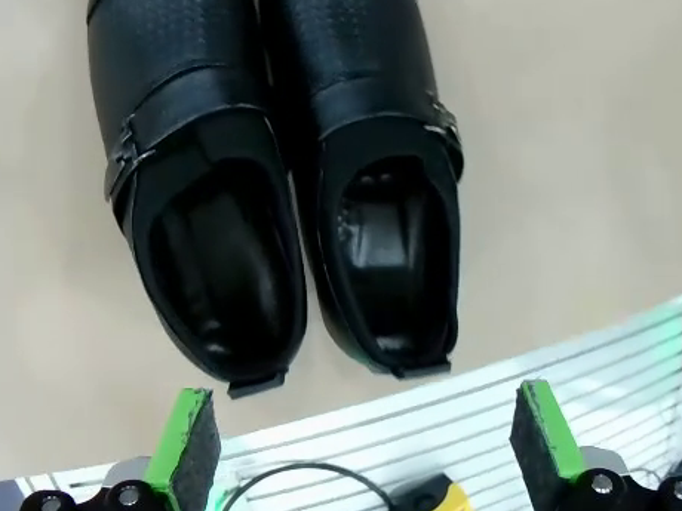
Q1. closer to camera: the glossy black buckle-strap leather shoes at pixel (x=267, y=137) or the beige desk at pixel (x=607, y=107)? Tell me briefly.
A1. The glossy black buckle-strap leather shoes is in front.

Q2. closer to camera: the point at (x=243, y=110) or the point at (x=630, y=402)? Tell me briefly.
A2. The point at (x=243, y=110) is in front.

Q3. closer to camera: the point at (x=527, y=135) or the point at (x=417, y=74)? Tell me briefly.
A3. The point at (x=417, y=74) is in front.

